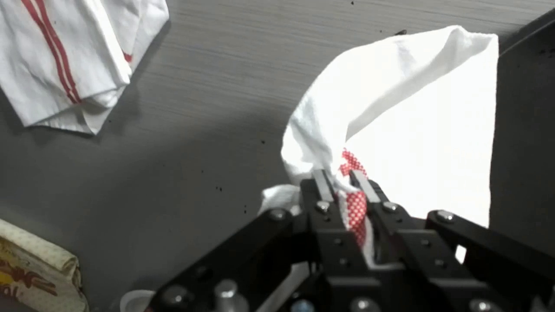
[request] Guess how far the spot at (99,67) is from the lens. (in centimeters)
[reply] 31.7
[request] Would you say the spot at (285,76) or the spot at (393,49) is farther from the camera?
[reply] spot at (285,76)
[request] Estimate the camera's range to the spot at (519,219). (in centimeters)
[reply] 29.5
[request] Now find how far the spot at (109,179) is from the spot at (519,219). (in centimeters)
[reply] 48.4
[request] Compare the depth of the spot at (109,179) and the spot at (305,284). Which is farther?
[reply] spot at (109,179)
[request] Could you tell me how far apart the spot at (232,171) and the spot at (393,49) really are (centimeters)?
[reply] 25.2
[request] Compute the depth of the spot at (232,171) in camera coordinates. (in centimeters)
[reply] 38.0
